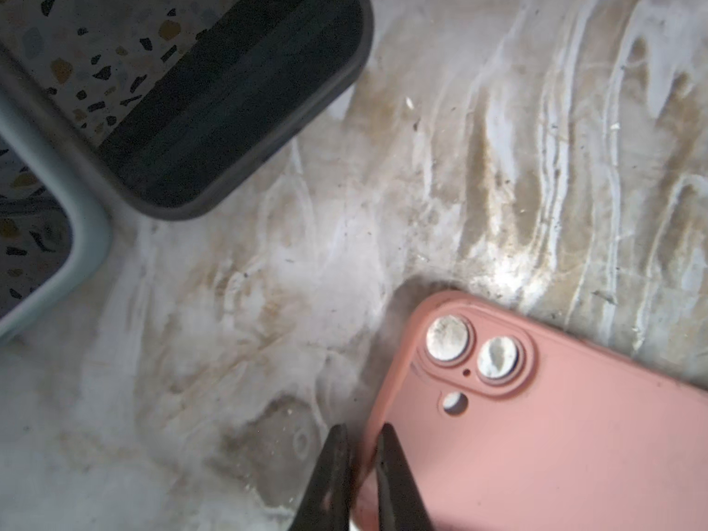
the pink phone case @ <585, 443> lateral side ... Right
